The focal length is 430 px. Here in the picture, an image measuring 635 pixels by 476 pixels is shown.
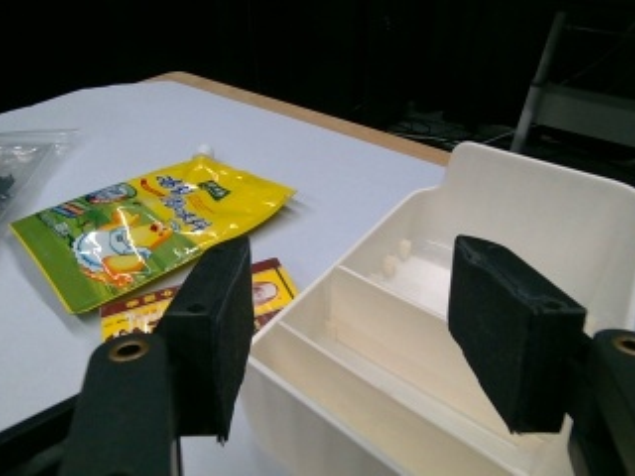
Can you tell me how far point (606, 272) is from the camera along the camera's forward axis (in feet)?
0.87

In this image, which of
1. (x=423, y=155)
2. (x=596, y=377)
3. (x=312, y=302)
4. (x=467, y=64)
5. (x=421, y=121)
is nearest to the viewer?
(x=596, y=377)

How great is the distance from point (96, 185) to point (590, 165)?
1979mm

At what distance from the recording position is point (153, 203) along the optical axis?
36.9cm

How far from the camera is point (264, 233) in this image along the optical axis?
371mm

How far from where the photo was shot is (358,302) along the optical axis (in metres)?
0.25

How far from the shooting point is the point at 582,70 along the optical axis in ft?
5.53

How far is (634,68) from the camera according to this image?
1.61 meters

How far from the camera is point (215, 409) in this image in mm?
73

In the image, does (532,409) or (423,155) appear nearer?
(532,409)

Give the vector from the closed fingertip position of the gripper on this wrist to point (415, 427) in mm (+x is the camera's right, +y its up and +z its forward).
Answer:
(33, -72, 67)

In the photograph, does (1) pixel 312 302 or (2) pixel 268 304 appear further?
(2) pixel 268 304

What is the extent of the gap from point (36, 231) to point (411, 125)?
79.06 inches

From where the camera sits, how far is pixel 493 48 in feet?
6.36

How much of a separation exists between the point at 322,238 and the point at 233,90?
16.20 inches

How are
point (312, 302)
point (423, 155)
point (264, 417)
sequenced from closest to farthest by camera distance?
point (264, 417), point (312, 302), point (423, 155)

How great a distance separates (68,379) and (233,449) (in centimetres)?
11.2

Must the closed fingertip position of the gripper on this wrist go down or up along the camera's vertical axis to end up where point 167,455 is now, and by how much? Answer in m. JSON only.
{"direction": "down", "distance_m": 0.018}

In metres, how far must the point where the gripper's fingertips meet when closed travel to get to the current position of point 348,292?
0.14

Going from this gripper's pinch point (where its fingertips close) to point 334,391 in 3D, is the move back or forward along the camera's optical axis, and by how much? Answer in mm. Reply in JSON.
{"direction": "forward", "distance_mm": 95}

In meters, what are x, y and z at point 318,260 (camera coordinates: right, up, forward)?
(0.001, -0.018, 0.345)

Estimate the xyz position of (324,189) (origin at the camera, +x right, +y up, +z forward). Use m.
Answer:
(0.007, 0.048, 0.428)

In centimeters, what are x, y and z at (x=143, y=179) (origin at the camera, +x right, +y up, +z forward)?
(-16.5, 5.6, 40.8)

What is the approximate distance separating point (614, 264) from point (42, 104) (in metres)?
0.67

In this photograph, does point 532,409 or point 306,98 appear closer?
point 532,409

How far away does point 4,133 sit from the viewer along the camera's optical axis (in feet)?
1.66

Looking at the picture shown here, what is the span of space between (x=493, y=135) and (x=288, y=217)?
193.1 cm
